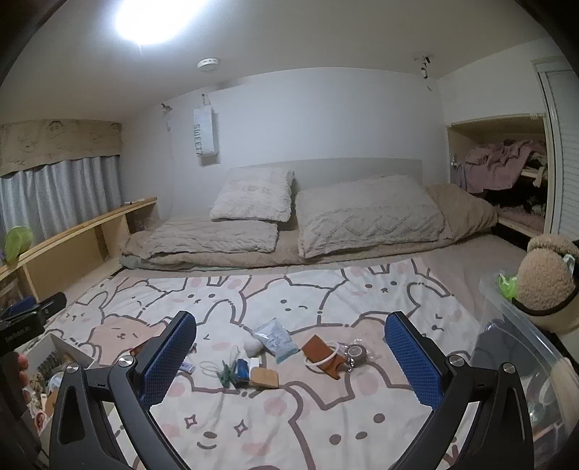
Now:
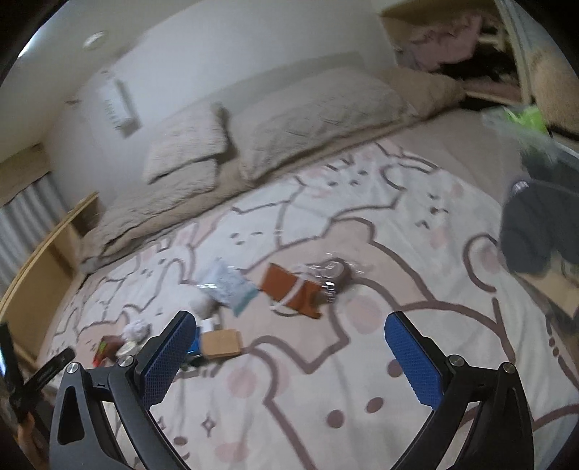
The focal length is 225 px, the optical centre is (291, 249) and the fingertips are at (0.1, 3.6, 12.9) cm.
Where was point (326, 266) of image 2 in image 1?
[351, 348]
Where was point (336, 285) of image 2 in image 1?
[355, 362]
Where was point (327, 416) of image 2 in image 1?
[330, 437]
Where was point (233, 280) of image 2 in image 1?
[282, 337]
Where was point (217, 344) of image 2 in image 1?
[262, 377]
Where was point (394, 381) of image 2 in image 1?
[377, 425]
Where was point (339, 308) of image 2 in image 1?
[352, 376]
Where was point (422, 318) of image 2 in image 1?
[404, 394]
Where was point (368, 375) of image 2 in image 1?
[361, 418]
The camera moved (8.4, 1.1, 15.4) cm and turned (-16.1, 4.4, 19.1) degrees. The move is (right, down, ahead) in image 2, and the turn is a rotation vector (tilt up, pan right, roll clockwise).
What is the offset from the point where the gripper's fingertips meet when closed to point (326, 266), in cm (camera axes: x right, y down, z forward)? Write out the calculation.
In image 1: (351, 348)
Lens distortion: too large to triangulate
Depth by eye ≈ 32.7 cm
Right of the camera = (x - centre x) * depth / focal length = (326 - 291) * 32.7 / 225 = 5.1 cm
Down from the camera = (y - centre y) * depth / focal length = (266 - 249) * 32.7 / 225 = 2.5 cm
Offset = (right, down, depth) - fingertips = (5.1, 2.5, 32.7) - (0.1, 3.6, 12.9) = (5.0, -1.1, 19.8) cm
Between the fingers? no
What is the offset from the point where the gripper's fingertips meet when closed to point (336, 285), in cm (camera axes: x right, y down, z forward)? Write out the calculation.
In image 1: (355, 362)
Lens distortion: too large to triangulate
Depth by eye ≈ 29.2 cm
Right of the camera ≈ 6.0 cm
Down from the camera ≈ 4.8 cm
Offset = (right, down, depth) - fingertips = (6.0, 4.8, 29.2) - (0.1, 3.6, 12.9) = (5.9, 1.2, 16.3) cm
Between the fingers? no
